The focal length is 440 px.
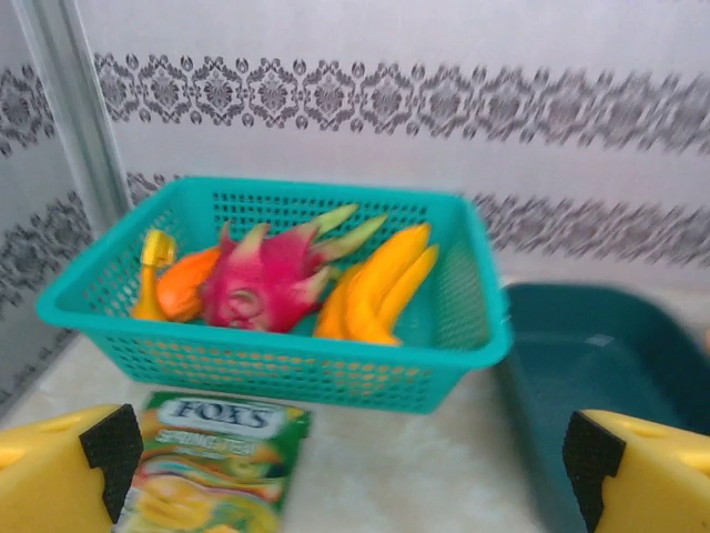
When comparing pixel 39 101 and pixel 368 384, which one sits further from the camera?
pixel 39 101

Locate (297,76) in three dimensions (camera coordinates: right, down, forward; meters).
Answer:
(-0.051, -0.200, 0.447)

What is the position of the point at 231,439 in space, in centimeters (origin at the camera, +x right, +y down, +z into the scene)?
(-8.7, 12.6, 32.4)

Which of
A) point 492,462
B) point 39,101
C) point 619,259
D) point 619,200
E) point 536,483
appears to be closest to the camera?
point 536,483

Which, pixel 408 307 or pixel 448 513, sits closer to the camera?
pixel 448 513

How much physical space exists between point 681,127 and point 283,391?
1.514 feet

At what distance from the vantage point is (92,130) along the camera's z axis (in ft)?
1.589

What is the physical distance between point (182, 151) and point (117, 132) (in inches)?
3.08

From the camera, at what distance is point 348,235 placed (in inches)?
18.27

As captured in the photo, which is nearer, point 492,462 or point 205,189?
point 492,462

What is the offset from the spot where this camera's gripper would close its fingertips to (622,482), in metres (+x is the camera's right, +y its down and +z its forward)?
(0.047, 0.003, -0.018)

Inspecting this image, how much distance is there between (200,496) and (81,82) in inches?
17.05

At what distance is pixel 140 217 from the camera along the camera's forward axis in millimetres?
436

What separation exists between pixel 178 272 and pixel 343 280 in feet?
0.537

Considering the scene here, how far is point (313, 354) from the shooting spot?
0.294m

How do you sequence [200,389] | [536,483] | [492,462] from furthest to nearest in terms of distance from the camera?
[200,389], [492,462], [536,483]

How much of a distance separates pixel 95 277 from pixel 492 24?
0.421 metres

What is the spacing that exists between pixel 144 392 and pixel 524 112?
1.481 ft

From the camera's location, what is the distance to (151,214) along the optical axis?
453 millimetres

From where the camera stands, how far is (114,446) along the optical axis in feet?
0.283

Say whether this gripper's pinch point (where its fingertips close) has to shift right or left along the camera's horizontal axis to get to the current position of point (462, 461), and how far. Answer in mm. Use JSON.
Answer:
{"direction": "right", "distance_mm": 88}

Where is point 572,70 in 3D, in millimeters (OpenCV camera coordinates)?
(216, -191, 414)

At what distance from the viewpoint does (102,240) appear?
39.6 centimetres

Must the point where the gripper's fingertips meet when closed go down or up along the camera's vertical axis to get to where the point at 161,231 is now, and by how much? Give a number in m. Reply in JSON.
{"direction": "up", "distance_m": 0.072}

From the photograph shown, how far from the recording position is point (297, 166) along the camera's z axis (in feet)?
1.651

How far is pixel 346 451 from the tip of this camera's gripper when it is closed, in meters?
0.273

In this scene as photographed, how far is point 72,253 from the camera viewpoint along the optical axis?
0.503 meters
